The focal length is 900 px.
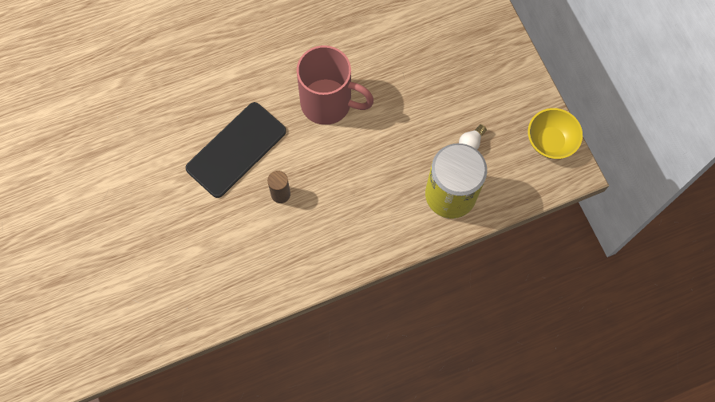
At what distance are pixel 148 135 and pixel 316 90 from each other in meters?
0.256

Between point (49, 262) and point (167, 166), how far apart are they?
212mm

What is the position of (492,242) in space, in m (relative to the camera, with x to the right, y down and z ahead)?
(0.293, 0.091, 1.947)

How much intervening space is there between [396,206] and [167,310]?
0.351 m

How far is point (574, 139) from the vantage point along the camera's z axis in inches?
51.35

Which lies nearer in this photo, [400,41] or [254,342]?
[400,41]

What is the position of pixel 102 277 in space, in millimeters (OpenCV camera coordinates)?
(-354, 106, 1247)

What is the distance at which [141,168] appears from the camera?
4.261ft

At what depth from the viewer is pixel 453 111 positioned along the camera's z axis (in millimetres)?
1332

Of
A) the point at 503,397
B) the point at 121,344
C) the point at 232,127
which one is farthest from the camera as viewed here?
the point at 503,397

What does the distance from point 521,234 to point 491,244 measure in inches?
2.71

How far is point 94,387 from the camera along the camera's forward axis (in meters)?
1.200

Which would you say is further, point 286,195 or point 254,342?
point 254,342

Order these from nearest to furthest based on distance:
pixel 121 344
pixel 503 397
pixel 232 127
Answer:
1. pixel 121 344
2. pixel 232 127
3. pixel 503 397

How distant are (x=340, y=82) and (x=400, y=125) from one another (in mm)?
111

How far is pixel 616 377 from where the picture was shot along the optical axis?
185.9 centimetres

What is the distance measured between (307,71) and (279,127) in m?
0.091

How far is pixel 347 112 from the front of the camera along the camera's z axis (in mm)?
1326

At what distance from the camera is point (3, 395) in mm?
1195

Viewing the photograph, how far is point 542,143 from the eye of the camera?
1313mm

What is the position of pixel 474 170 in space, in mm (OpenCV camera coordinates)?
(154, -41, 1186)

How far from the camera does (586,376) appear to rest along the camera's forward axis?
1859mm

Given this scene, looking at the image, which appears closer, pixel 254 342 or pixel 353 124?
pixel 353 124
